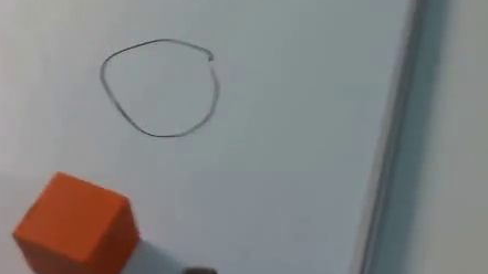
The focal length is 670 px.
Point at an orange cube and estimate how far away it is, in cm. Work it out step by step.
Pixel: (76, 234)
Edge pixels: (31, 205), (126, 263)
Span in the image = √((126 − 31)² + (263 − 205)²) = 111 px
Physical span ≈ 7.0 cm
Depth = focal length × physical span / span in the image = 670 × 7.0 / 111 = 42.3 cm
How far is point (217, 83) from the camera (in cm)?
53.3
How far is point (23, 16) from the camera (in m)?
0.595
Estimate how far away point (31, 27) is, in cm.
58.5
